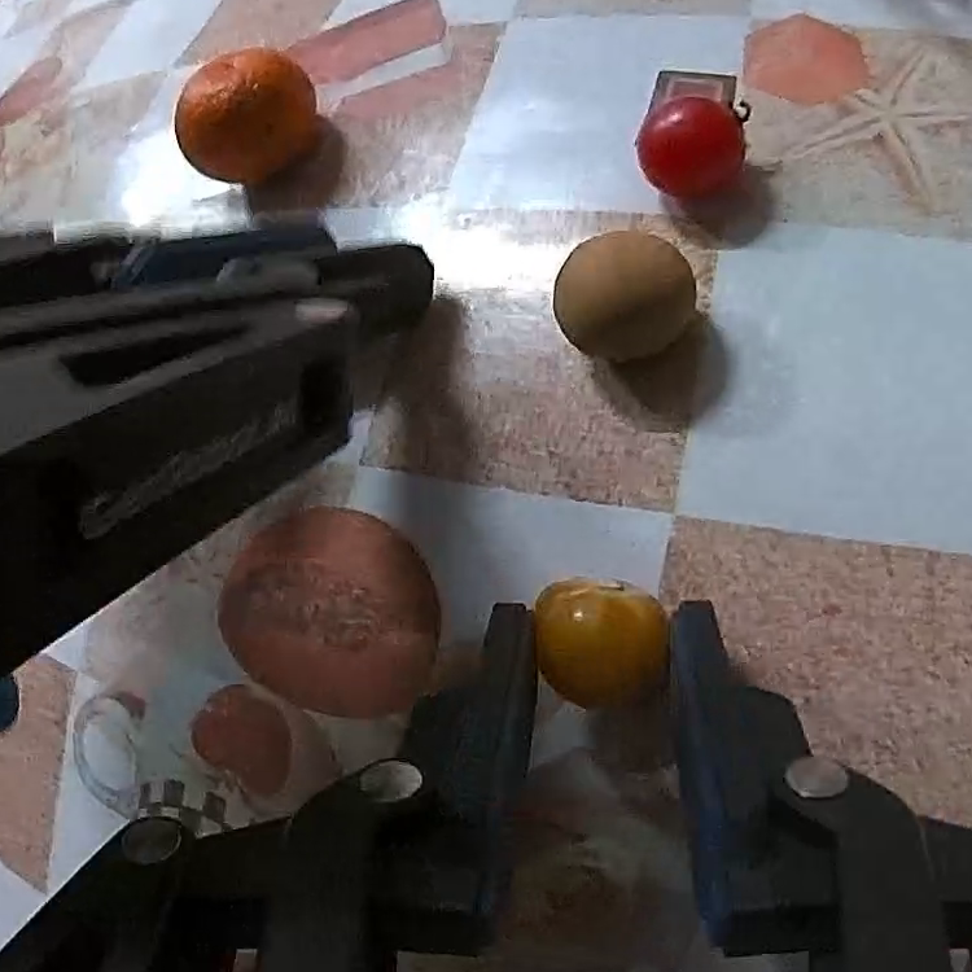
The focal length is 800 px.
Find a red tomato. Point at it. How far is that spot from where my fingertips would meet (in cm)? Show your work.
Where the fingertips would meet: at (604, 648), depth ≈ 12.9 cm
Red tomato: at (692, 143), depth ≈ 14.9 cm
Ahead = object depth - fingertip depth = 14.9 - 12.9 = 2.0 cm
Right of the fingertips ≈ 1.8 cm
Down from the fingertips ≈ -9.3 cm
Total distance = √(ahead² + right² + down²) = √(2.0² + 1.8² + (-9.3)²) = 9.7 cm
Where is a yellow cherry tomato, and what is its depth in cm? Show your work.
Location: (599, 634)
Edges: (600, 581), (600, 708)
Size in the image = 708 - 581 = 127 px
Physical size ≈ 1.9 cm
Distance = focal length · physical size / size in the image = 800 · 1.9 / 127 = 12.0 cm
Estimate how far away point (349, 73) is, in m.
0.20
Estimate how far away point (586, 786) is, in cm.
12.6
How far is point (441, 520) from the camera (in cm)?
15.0
